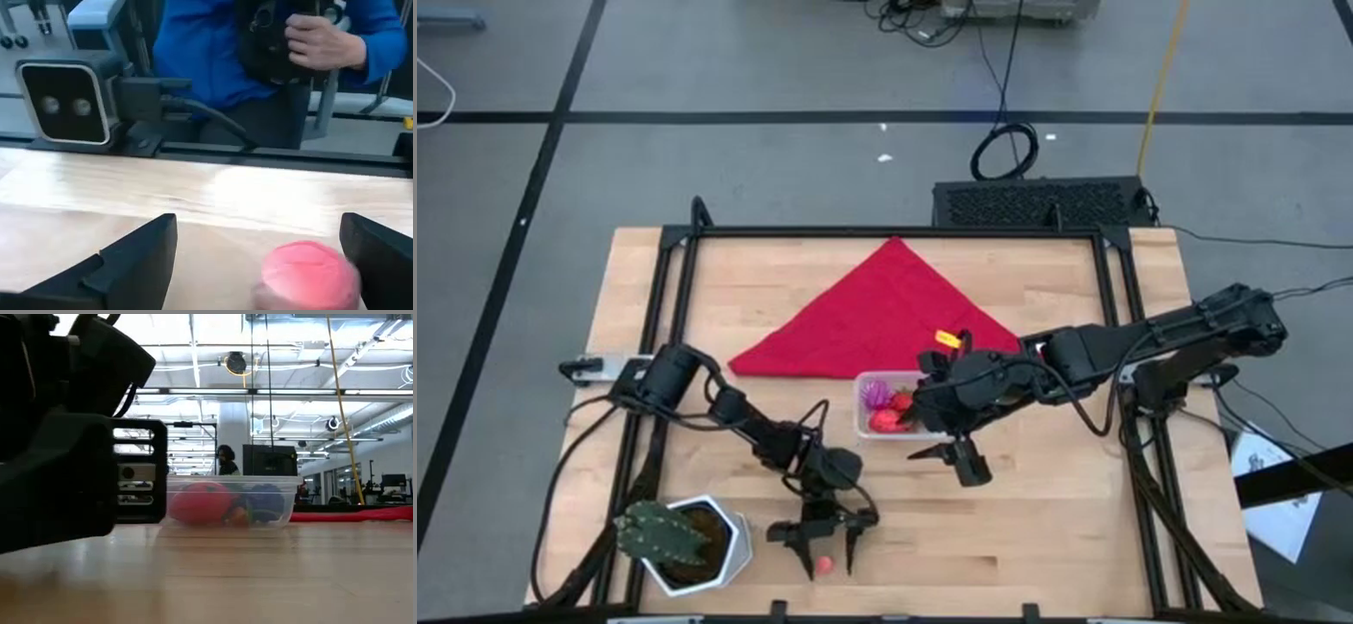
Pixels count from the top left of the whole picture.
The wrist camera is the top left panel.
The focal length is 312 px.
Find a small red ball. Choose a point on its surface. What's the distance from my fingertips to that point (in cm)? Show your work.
Where the fingertips would meet: pixel (261, 230), depth ≈ 11.0 cm
Small red ball: pixel (308, 282), depth ≈ 8.4 cm
Forward = object depth − fingertip depth = 8.4 − 11.0 = -2.6 cm
Right of the fingertips ≈ 1.0 cm
Down from the fingertips ≈ 1.0 cm
Straight-line distance = √(forward² + right² + down²) = √((-2.6)² + 1.0² + 1.0²) = 3.0 cm
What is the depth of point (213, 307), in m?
0.104
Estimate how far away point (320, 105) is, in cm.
83.8
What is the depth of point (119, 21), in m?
0.813
